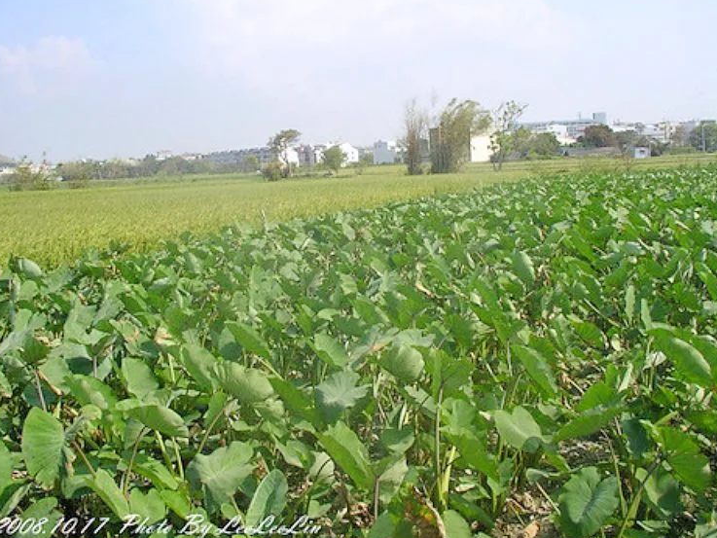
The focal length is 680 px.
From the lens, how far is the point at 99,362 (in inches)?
80.6

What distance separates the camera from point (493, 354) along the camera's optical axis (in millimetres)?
2795

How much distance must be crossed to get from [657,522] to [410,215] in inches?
207

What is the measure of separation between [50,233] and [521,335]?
9.12 metres

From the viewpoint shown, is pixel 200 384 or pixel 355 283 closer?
pixel 200 384

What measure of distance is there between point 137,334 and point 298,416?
79 cm

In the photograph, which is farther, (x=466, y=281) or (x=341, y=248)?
(x=341, y=248)

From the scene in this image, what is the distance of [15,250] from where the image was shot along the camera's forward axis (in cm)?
718

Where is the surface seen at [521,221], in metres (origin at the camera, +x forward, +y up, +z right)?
(5.35, 0.38, 1.30)

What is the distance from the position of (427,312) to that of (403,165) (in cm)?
6277

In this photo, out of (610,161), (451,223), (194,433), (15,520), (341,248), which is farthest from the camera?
(610,161)

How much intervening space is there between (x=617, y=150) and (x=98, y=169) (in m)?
48.2

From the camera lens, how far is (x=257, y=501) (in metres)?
1.36

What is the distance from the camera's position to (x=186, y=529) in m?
1.42

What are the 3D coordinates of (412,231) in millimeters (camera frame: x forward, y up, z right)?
(5076, 286, 403)

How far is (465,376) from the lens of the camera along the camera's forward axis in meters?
1.53

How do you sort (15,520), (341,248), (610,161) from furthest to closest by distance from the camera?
(610,161)
(341,248)
(15,520)

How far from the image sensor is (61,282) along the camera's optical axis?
3.07 metres

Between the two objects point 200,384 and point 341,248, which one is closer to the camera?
point 200,384

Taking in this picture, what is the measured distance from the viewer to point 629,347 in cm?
285

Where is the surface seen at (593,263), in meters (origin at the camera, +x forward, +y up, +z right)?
(3.41, 0.03, 1.19)

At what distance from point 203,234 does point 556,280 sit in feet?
17.5

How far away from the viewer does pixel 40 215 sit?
15510 millimetres
